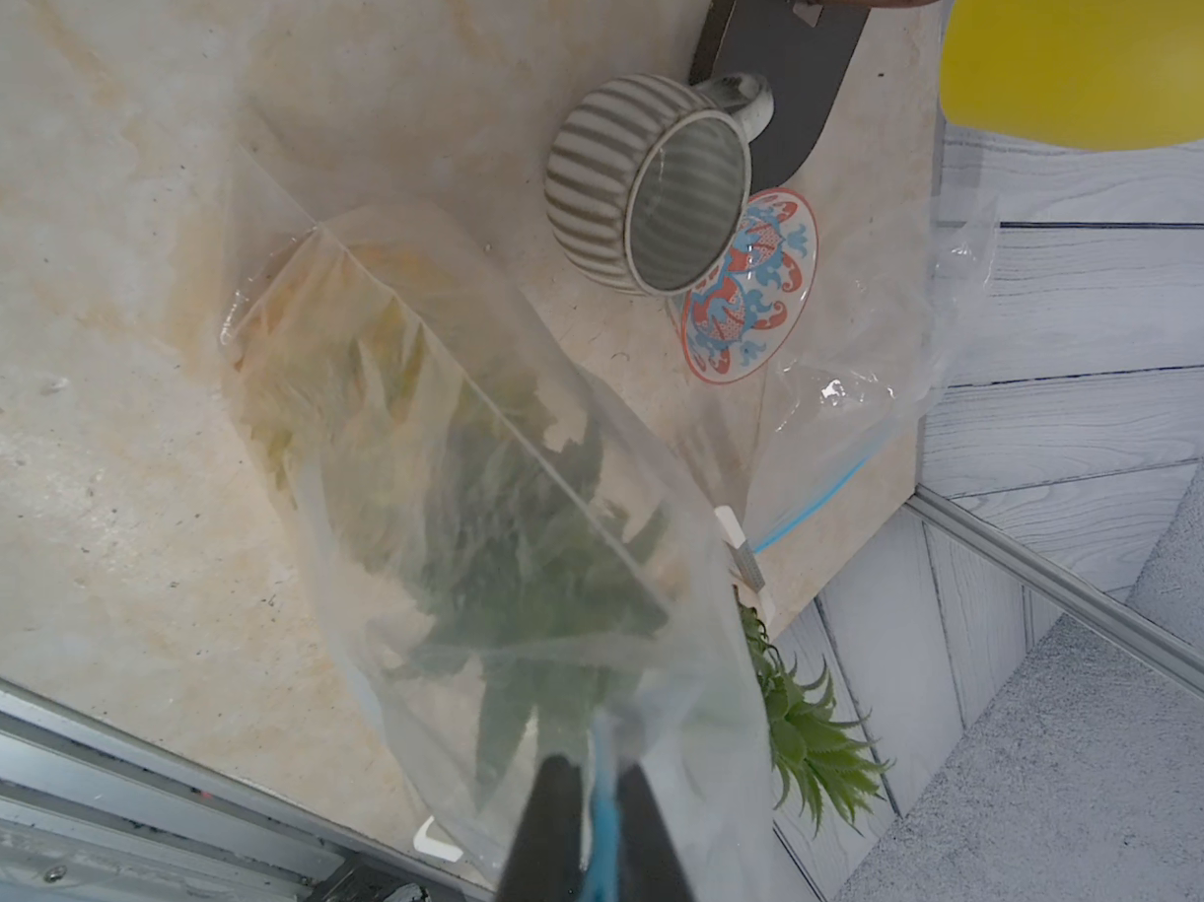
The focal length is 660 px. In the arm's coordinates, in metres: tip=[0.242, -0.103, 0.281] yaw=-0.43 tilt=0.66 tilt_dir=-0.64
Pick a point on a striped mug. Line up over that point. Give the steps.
Striped mug: pixel (670, 239)
Going straight down, the gripper lands at: (180, 229)
Gap right in the picture ≈ 0.216 m
Gap up in the picture ≈ -0.035 m
Picture right, in the arm's axes = (cos(yaw), sin(yaw)) = (cos(-0.43), sin(-0.43)) = (0.909, -0.417)
Picture up, in the arm's axes = (-sin(yaw), cos(yaw)) = (0.417, 0.909)
Move = gap right × picture right + gap up × picture up = 0.216 × (0.909, -0.417) + (-0.035) × (0.417, 0.909) = (0.182, -0.122) m
New position = tip + move = (0.242, -0.103) + (0.182, -0.122) = (0.424, -0.225) m
Length of the move = √(0.182² + (-0.122)²) = 0.219 m
Lined up before moving (within 0.02 m)? 0.219 ≥ 0.02, so no
